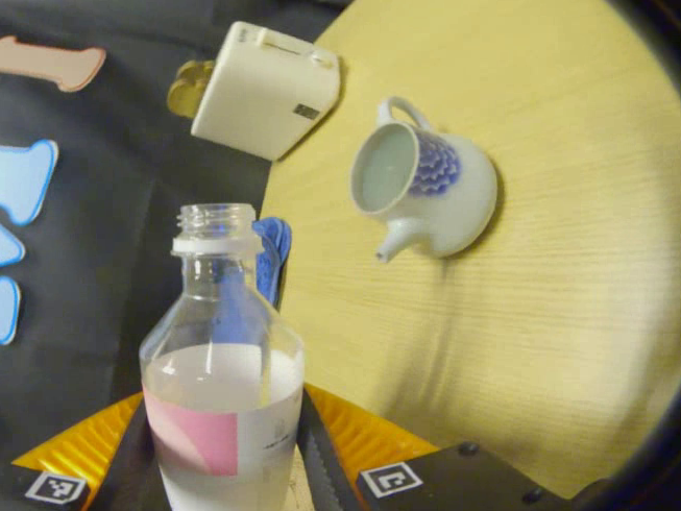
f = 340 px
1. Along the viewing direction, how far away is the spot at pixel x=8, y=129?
Looks like 30.4 cm.
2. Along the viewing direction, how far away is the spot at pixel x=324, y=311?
Looks like 36.3 cm.
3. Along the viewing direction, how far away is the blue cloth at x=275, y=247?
Looks like 45.9 cm.
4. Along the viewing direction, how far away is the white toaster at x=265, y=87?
Looks like 34.5 cm.
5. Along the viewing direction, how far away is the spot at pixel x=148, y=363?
Looks like 8.8 cm.
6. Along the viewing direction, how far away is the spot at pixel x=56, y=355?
Looks like 35.0 cm.
